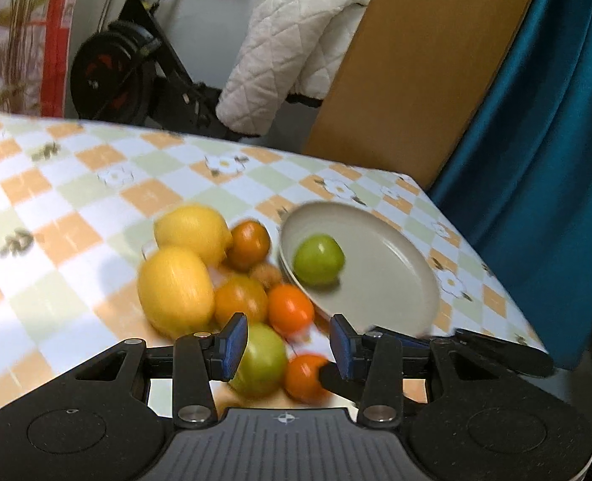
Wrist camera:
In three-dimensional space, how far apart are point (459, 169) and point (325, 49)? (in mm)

456

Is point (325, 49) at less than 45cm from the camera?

No.

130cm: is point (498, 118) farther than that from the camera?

No.

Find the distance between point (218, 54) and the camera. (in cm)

112.7

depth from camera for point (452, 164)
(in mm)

650

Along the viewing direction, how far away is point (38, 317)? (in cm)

17.2

